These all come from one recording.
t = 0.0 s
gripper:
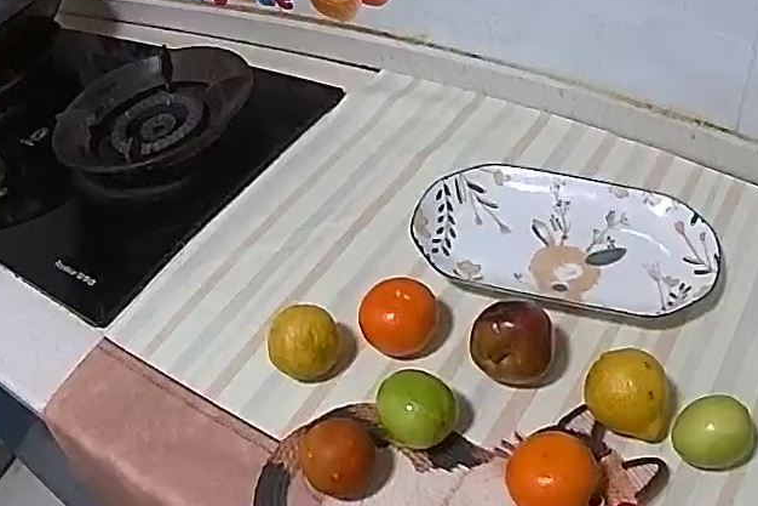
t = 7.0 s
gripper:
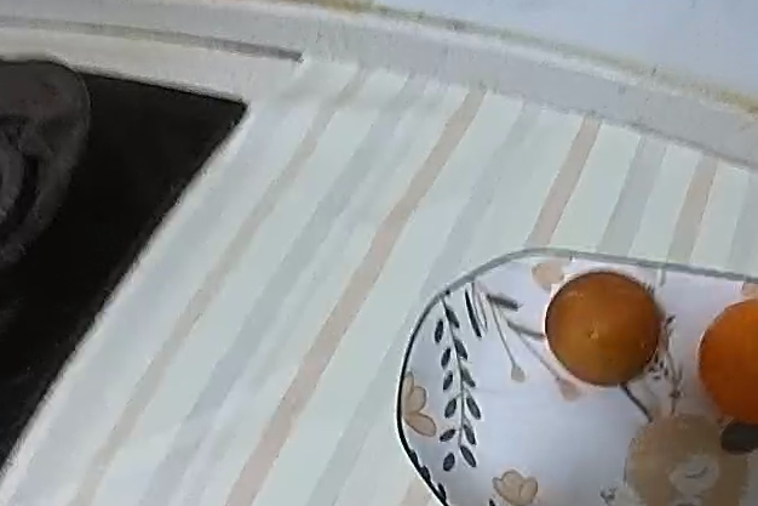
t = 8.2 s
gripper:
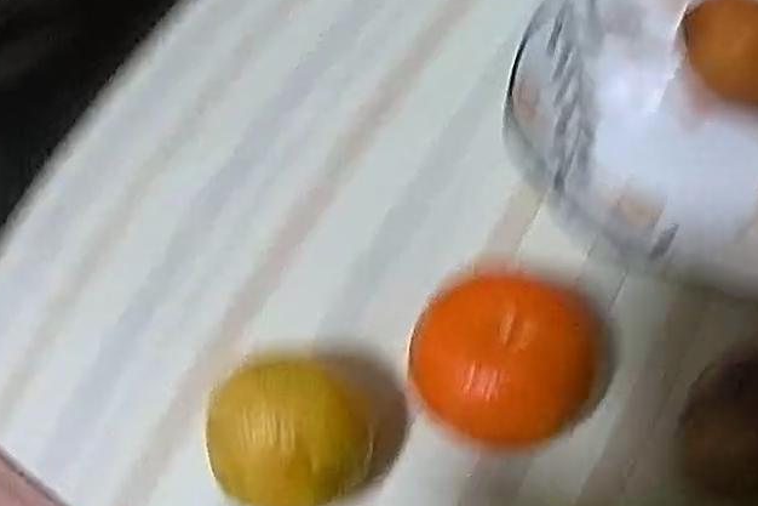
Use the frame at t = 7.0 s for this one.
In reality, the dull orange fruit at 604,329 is 5.7 cm wide.
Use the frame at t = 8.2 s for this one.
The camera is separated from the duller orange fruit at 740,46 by 26.8 cm.
